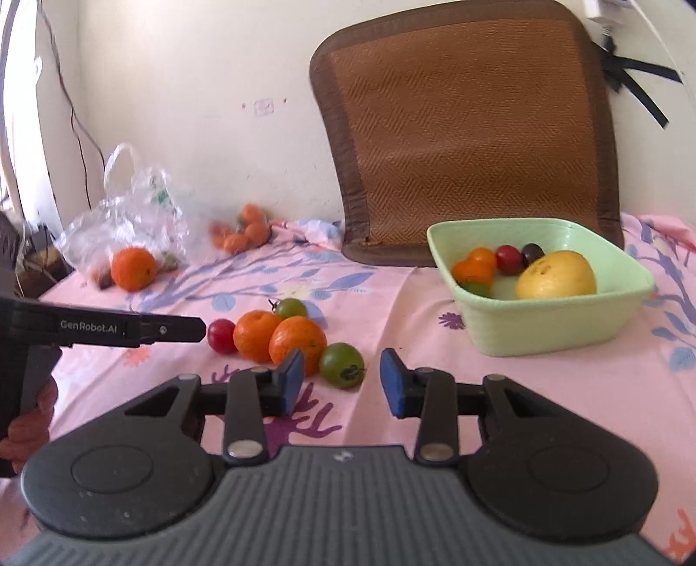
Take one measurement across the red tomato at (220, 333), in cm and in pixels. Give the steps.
Real span ≈ 2.9 cm
Edge pixels: (220, 318), (222, 354)
Span in the image = √((222 - 220)² + (354 - 318)²) = 36 px
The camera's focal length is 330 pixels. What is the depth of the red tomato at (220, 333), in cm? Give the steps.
Depth = focal length × real span / span in the image = 330 × 2.9 / 36 = 26.6 cm
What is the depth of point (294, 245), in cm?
48.8
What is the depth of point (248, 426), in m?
0.065
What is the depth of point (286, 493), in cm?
4.5
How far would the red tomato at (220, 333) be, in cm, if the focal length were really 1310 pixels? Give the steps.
Depth = focal length × real span / span in the image = 1310 × 2.9 / 36 = 105.5 cm
